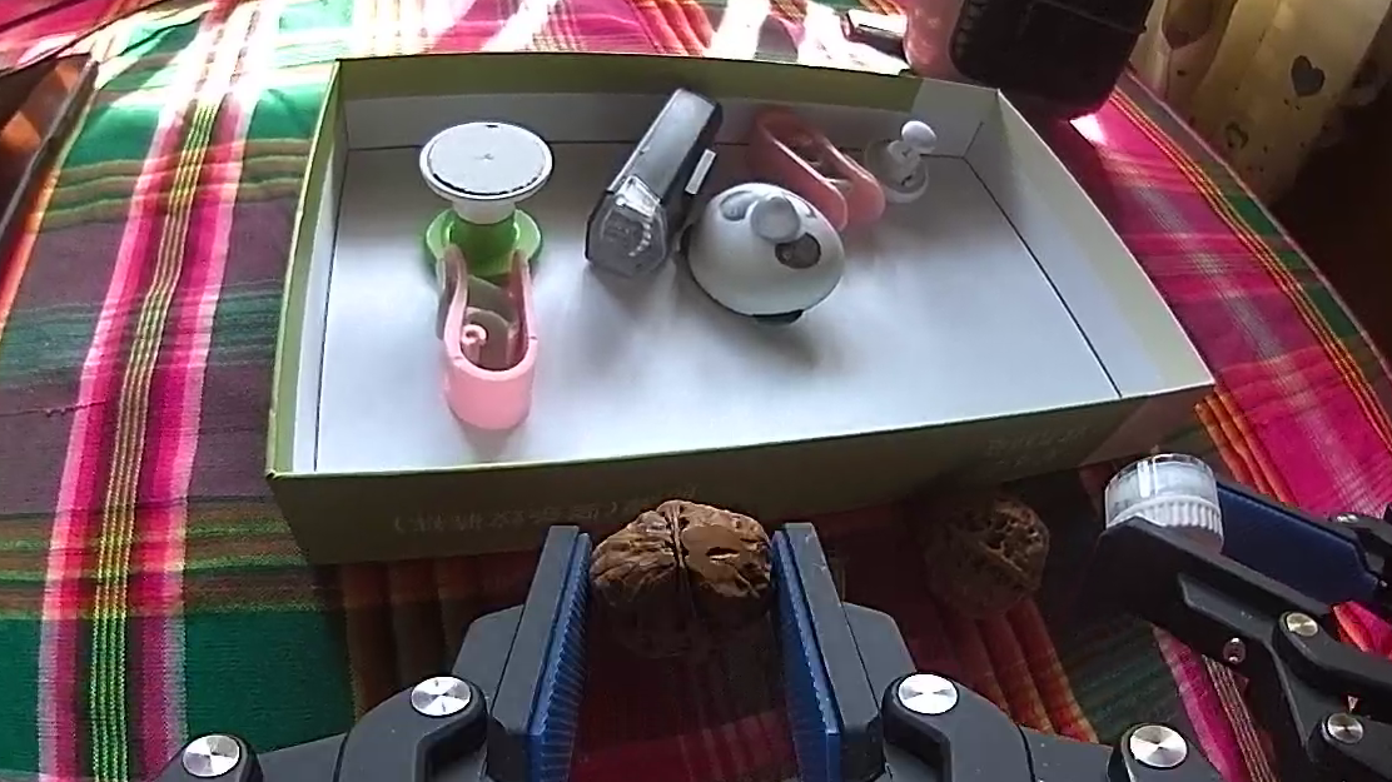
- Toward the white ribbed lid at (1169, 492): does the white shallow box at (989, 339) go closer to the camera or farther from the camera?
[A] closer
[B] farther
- A
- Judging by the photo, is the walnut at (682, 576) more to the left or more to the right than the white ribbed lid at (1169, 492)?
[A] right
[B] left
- B
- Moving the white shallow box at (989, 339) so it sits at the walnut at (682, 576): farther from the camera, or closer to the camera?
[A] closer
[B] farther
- A
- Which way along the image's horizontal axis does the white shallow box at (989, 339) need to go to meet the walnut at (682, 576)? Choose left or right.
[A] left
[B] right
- A
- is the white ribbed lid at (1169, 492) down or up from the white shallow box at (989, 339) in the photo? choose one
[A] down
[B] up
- A
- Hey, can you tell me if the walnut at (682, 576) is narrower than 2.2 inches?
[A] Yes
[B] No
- A
